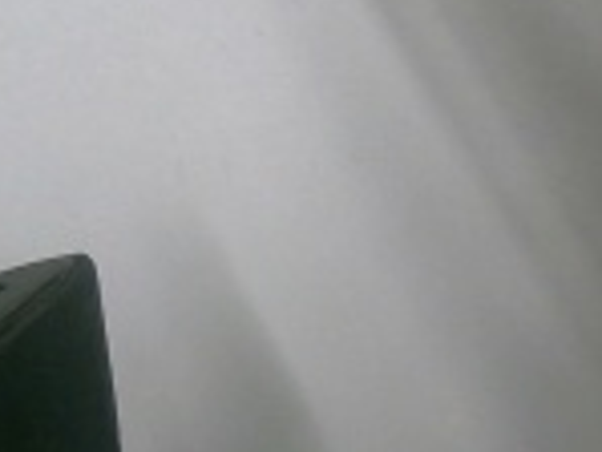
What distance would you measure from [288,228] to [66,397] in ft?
0.15

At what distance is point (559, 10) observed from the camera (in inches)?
5.15

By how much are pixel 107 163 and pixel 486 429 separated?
0.06 m

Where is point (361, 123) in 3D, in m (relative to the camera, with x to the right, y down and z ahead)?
(0.009, -0.015, 0.128)

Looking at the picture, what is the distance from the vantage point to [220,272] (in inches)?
4.93

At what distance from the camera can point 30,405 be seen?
0.08m

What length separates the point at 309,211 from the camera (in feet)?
0.41

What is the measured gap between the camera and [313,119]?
0.13 m

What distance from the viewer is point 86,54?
0.426ft

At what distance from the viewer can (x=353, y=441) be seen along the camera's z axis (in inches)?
4.77

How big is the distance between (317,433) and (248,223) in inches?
1.21

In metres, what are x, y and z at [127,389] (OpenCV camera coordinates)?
(-0.023, 0.022, 0.123)

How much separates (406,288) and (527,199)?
2.2 cm

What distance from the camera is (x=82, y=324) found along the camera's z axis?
0.297 ft

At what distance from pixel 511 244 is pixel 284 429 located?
0.136 ft

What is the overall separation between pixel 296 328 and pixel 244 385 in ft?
0.03

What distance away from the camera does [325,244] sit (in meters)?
0.13

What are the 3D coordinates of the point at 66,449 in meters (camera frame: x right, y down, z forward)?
(-0.022, 0.021, 0.088)
